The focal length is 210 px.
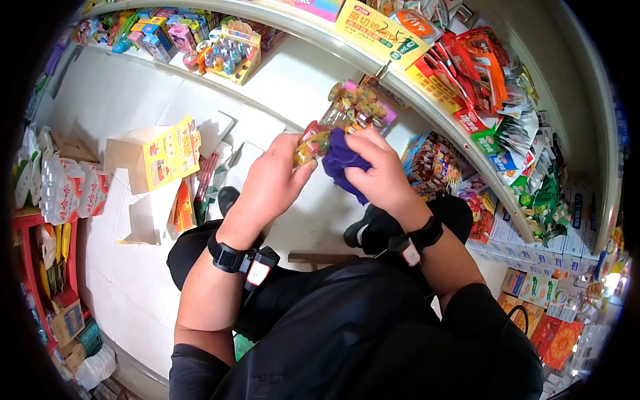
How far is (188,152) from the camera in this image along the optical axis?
0.610m

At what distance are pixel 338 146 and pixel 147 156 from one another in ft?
2.781

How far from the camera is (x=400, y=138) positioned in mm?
762

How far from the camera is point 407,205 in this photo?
28.0 centimetres

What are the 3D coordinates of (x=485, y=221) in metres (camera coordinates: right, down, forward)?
(0.794, 0.087, 0.781)

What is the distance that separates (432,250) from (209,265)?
34.5 centimetres

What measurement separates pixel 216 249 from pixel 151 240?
64.9 cm

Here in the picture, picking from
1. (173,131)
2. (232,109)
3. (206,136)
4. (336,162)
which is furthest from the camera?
(232,109)

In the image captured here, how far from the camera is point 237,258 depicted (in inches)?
9.82

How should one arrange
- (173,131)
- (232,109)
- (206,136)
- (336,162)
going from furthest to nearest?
(232,109) → (206,136) → (173,131) → (336,162)

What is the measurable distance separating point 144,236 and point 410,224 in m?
0.885

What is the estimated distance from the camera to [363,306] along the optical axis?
265 millimetres

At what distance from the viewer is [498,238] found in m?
0.737

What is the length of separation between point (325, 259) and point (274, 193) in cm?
65.3

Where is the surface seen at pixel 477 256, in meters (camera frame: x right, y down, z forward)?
(1.115, 0.380, 1.151)

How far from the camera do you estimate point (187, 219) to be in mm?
680

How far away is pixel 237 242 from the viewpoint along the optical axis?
0.807 ft

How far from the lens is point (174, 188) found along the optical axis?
61.8 cm

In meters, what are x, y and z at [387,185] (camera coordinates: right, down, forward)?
(0.086, -0.025, 0.272)

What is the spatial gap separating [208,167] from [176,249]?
524 mm

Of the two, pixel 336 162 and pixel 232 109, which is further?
pixel 232 109
